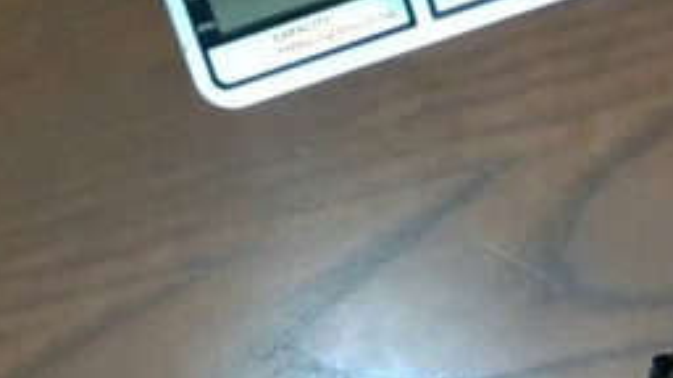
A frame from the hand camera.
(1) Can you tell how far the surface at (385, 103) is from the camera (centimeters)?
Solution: 29 centimeters
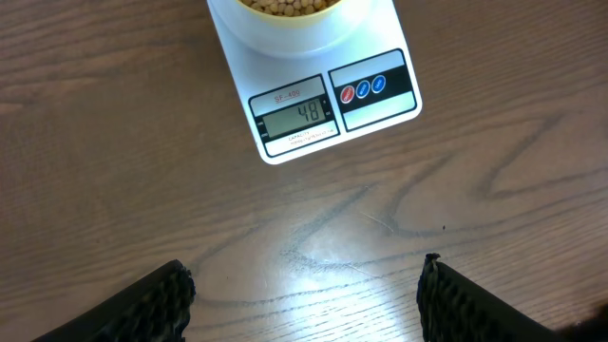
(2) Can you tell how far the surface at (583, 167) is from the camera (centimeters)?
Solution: 29 centimeters
